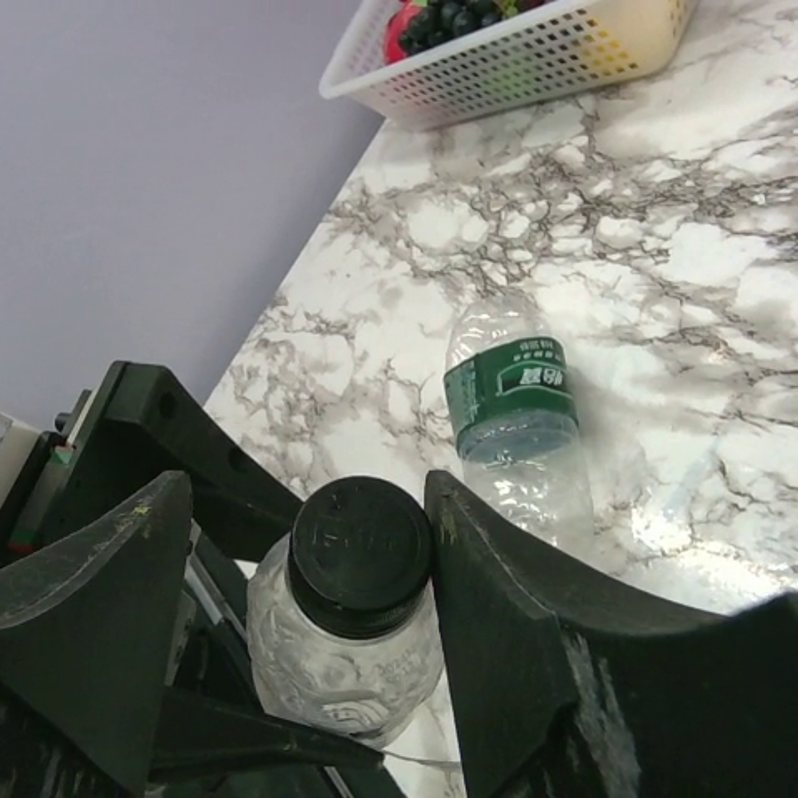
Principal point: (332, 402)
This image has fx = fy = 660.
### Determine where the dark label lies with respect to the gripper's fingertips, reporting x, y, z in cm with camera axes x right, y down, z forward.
(11.6, -3.6, 22.9)

